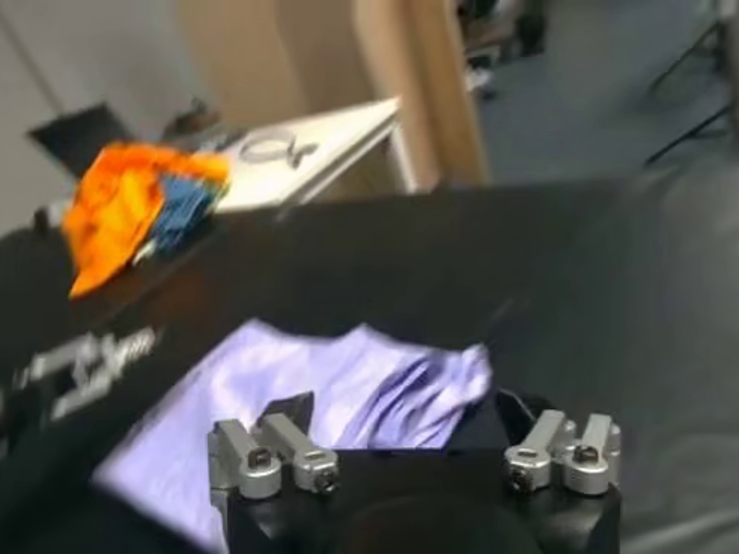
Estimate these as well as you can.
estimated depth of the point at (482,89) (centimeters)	408.4
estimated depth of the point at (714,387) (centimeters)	30.4
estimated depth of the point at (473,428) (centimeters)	34.4
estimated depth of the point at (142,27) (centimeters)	380.8
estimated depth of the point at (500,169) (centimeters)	272.7
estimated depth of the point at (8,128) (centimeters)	324.7
